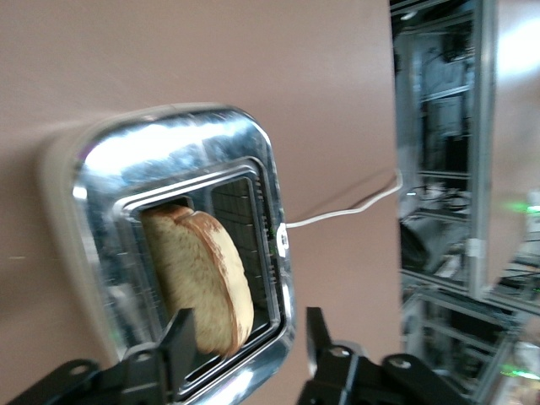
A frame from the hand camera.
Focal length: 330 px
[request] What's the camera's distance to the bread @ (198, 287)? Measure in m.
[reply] Looks like 0.205 m.
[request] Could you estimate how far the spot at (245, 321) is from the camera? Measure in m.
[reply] Depth: 0.201 m.
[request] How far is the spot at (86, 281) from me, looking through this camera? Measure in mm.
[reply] Around 202 mm.
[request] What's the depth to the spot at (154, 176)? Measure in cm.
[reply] I'd say 20.3 cm.
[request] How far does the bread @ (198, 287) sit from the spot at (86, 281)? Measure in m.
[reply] ~0.070 m
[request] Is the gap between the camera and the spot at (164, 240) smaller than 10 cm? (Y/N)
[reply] N
